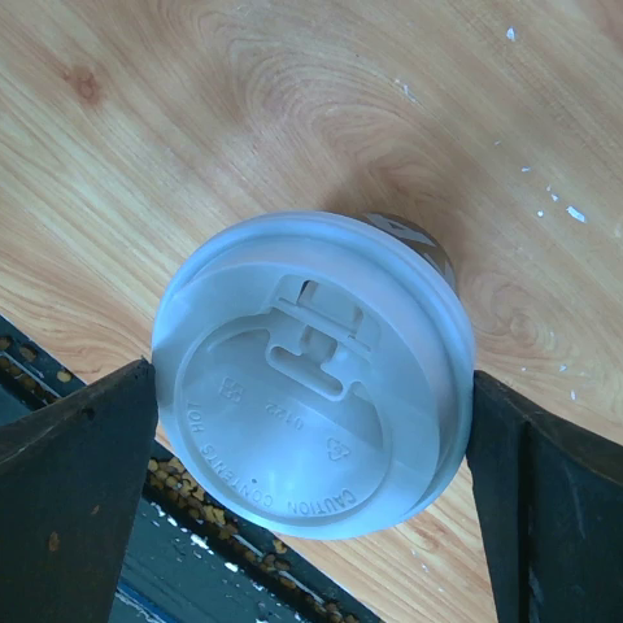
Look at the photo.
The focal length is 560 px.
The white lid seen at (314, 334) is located 0.8 in from the end effector's fingertips.
